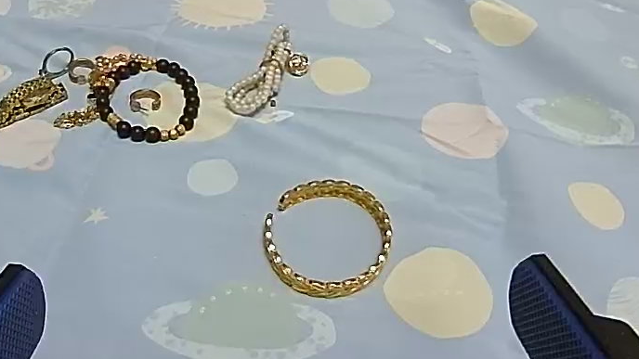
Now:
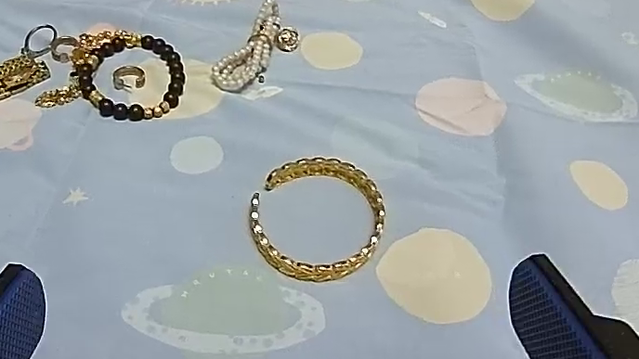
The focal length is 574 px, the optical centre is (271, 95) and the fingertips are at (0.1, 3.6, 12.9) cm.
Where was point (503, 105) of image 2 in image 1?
[505, 129]
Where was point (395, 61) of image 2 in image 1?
[401, 86]
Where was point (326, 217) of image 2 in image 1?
[336, 236]
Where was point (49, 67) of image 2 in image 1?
[67, 88]
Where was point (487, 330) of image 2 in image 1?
[488, 343]
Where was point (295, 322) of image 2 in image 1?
[307, 336]
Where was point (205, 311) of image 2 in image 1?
[222, 325]
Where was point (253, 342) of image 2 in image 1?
[266, 355]
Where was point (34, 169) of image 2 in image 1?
[54, 188]
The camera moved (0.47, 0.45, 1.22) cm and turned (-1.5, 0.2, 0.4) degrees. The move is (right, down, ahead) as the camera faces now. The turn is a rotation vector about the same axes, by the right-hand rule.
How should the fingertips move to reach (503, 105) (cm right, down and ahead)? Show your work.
In image 1: (505, 129)
Lens distortion: too large to triangulate
Depth by eye: about 29.0 cm
Right of the camera: about 12.4 cm
Down from the camera: about 0.5 cm
Offset = (right, down, depth) - fingertips = (12.4, 0.5, 29.0) - (0.1, 3.6, 12.9) = (12.3, -3.1, 16.1) cm
Is that point where the fingertips would close? no
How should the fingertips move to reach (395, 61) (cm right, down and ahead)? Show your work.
In image 1: (401, 86)
Lens distortion: small
Corrected for the turn = (401, 86) rotated by (1.5, -0.2, -0.4) degrees = (399, 70)
Parallax in y = 70 - 61 = 9 px, too small to triangulate
Depth by eye: about 31.8 cm
Right of the camera = (x - centre x) * depth / focal length = (395 - 271) * 31.8 / 574 = 6.9 cm
Down from the camera = (y - centre y) * depth / focal length = (61 - 95) * 31.8 / 574 = -1.9 cm
Offset = (right, down, depth) - fingertips = (6.9, -1.9, 31.8) - (0.1, 3.6, 12.9) = (6.8, -5.5, 18.9) cm
Is that point where the fingertips would close? no
